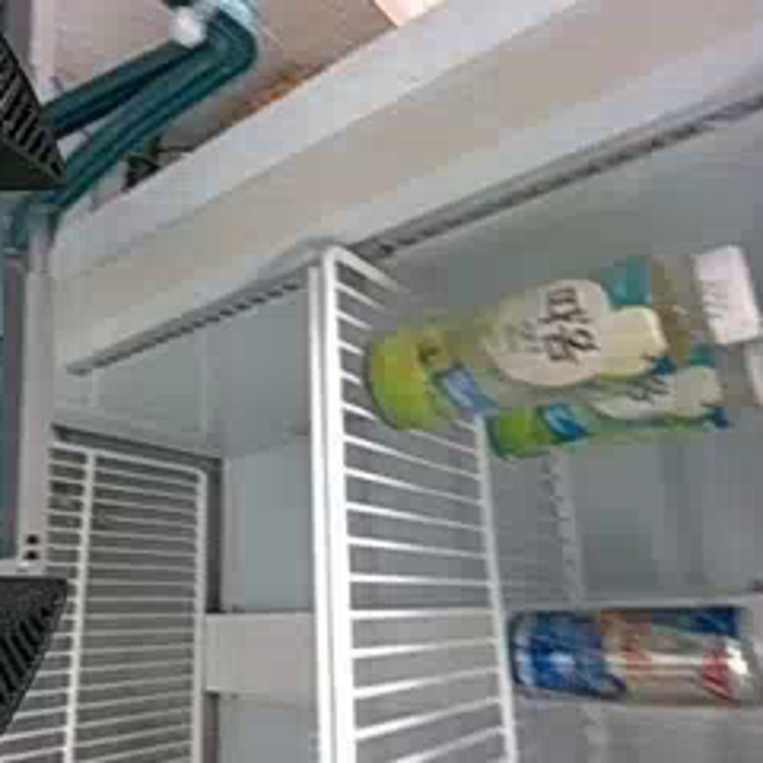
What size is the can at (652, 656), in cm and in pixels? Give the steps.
True span ~ 12.8 cm
Opposite edges: (513, 656), (755, 656)
Span in the image = 755 - 513 = 242 px
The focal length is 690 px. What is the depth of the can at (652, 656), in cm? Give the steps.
Depth = focal length * true span / span in the image = 690 * 12.8 / 242 = 36.5 cm
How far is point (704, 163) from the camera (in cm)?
32.6
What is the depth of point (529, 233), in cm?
38.2
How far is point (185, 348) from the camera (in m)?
0.530
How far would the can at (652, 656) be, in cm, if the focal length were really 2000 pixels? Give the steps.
Depth = focal length * true span / span in the image = 2000 * 12.8 / 242 = 105.8 cm
